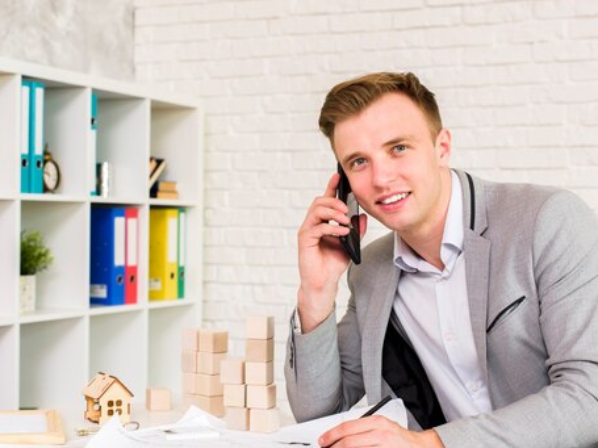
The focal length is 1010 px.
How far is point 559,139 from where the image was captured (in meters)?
3.31

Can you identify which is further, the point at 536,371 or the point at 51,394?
the point at 51,394

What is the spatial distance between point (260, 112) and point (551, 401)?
2.43 meters

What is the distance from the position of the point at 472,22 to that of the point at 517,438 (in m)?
2.22

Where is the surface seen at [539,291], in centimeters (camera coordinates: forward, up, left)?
(170, -11, -41)

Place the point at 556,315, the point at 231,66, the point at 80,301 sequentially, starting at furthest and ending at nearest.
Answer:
the point at 231,66, the point at 80,301, the point at 556,315

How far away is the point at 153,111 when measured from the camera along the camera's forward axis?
391 cm

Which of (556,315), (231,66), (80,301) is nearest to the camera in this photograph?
(556,315)

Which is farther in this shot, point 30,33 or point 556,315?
point 30,33

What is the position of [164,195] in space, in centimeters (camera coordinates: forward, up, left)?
(373, 11, 50)

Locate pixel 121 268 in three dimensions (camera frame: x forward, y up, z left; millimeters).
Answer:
(3460, -154, 611)

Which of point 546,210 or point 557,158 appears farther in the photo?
point 557,158

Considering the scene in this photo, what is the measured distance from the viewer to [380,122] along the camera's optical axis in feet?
5.98

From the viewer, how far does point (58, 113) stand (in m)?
3.32

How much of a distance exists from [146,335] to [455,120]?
4.35 feet

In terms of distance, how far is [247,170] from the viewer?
3.82 metres

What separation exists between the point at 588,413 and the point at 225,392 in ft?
2.10

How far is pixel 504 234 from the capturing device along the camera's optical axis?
1.77 meters

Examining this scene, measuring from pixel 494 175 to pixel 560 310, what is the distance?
70.8 inches

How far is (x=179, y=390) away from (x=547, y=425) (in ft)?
8.69

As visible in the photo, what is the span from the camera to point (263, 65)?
3.79 m

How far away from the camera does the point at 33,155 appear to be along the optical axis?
3054 mm

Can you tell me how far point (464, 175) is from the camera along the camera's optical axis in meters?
1.93
